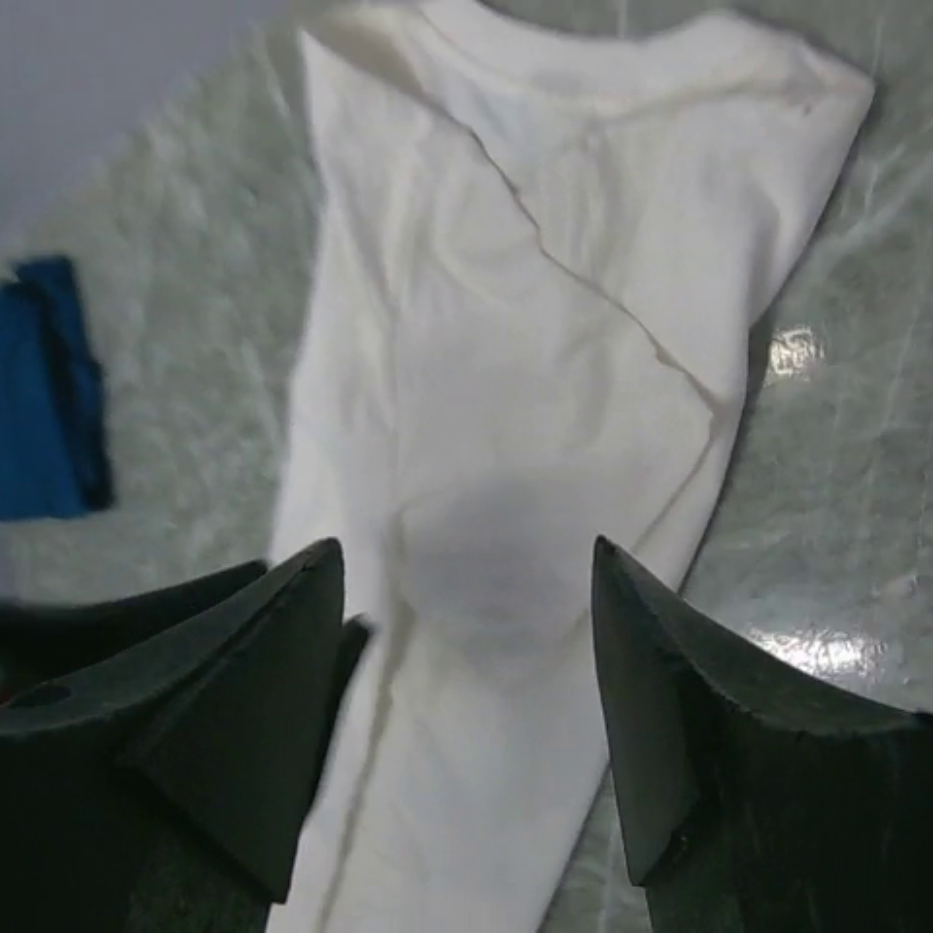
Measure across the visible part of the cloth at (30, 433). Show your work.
Actual size ≈ 19.3 cm
Opposite edges: (7, 282), (43, 515)
Size in pixels = sqrt((43 - 7)^2 + (515 - 282)^2) = 236 px
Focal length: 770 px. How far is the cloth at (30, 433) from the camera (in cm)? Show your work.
Distance from the camera = focal length * actual size / size in pixels = 770 * 19.3 / 236 = 63.0 cm
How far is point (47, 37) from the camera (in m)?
0.418
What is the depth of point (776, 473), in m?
0.297
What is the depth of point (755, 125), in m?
0.282
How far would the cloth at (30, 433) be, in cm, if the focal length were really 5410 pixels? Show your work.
Distance from the camera = focal length * actual size / size in pixels = 5410 * 19.3 / 236 = 442.4 cm
